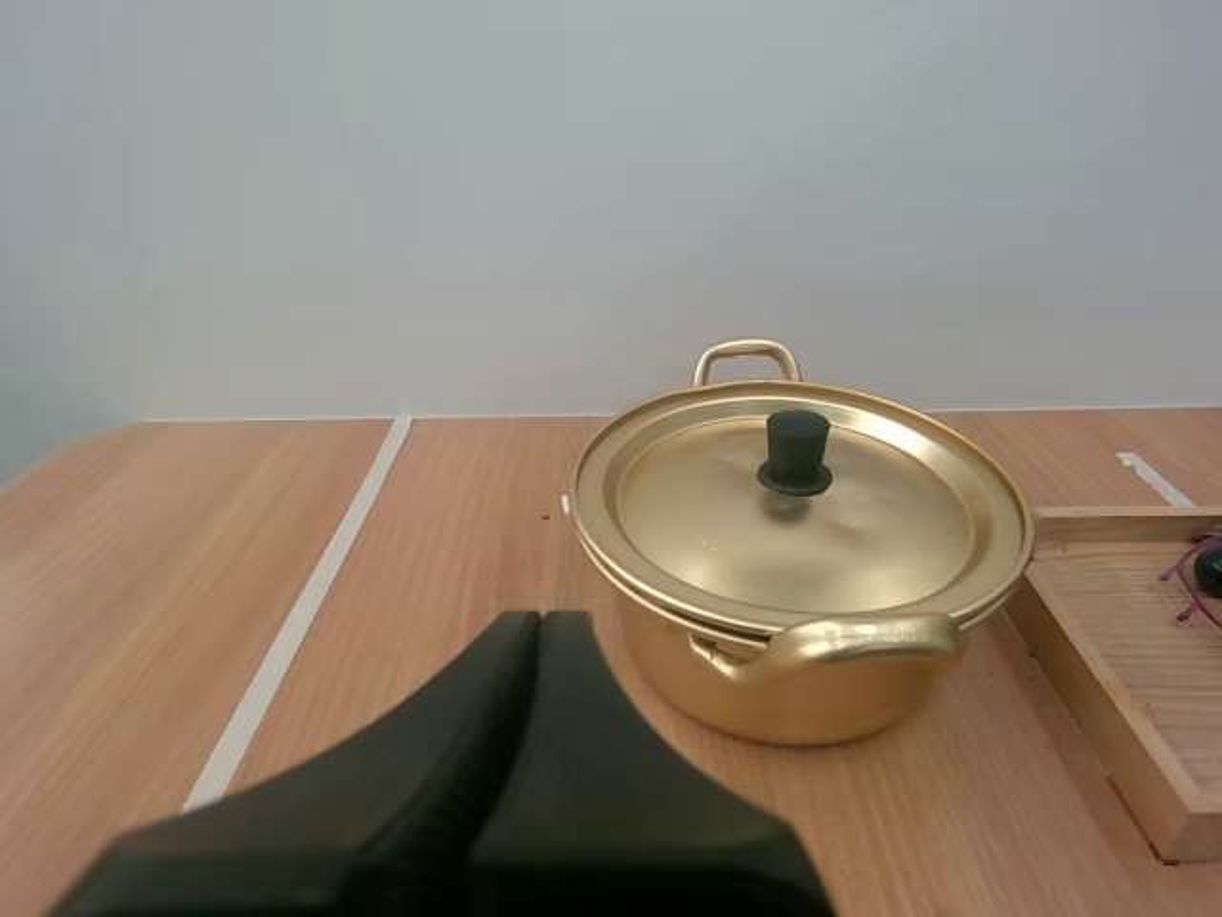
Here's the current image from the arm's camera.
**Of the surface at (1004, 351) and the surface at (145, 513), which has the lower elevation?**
the surface at (145, 513)

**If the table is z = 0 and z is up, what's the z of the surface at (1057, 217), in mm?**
128 mm

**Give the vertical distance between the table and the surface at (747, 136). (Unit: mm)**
173 mm

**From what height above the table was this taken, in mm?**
227 mm

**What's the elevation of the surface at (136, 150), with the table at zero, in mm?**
171 mm

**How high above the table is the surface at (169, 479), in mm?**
0 mm

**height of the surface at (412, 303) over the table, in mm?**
79 mm

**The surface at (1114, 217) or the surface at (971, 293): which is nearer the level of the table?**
the surface at (971, 293)

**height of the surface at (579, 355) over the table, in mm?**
42 mm

